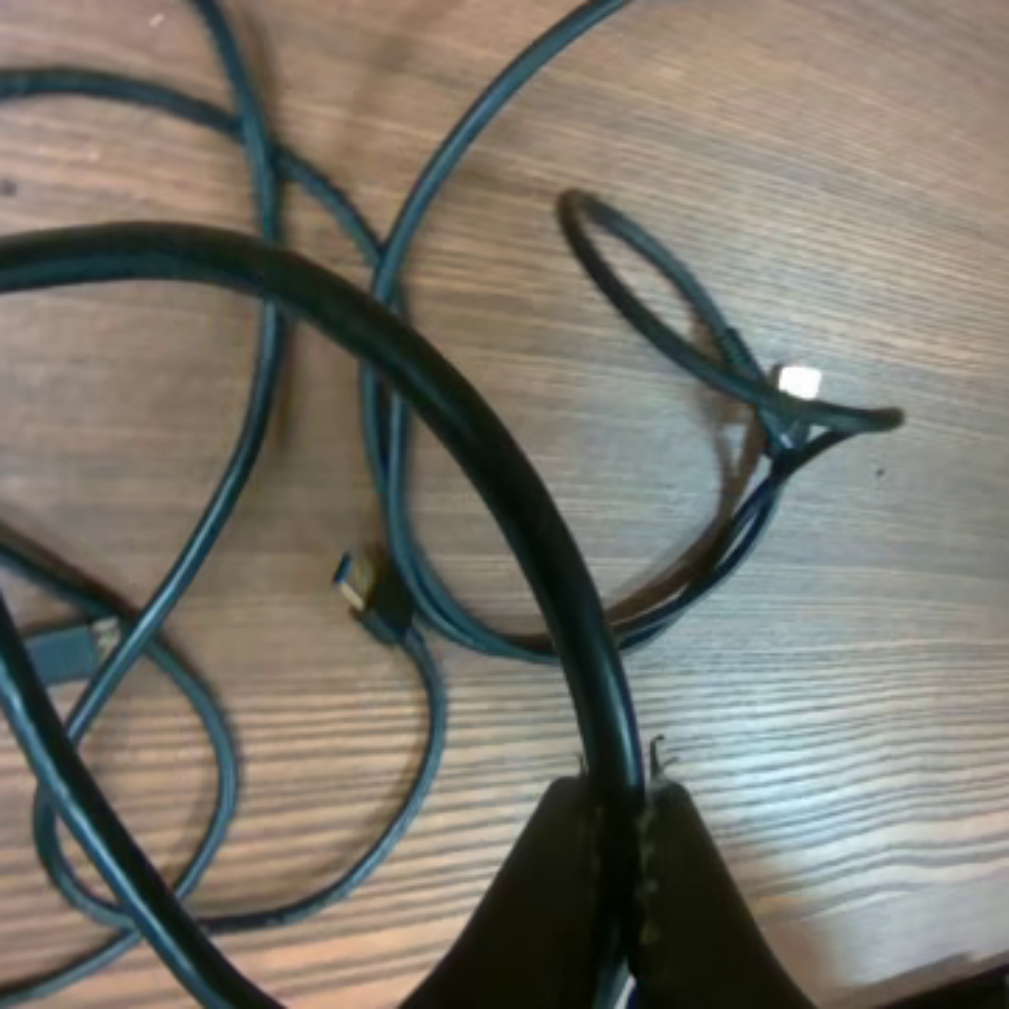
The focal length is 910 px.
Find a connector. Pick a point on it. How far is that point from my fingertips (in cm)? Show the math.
Where the fingertips would meet: pixel (615, 828), depth ≈ 9.5 cm
Connector: pixel (376, 592), depth ≈ 26.8 cm
Ahead = object depth − fingertip depth = 26.8 − 9.5 = 17.3 cm
Right of the fingertips ≈ -7.2 cm
Down from the fingertips ≈ -0.8 cm
Distance = √(ahead² + right² + down²) = √(17.3² + (-7.2)² + (-0.8)²) = 18.8 cm
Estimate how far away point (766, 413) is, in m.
0.31
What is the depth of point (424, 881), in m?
0.32
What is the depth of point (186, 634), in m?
0.25
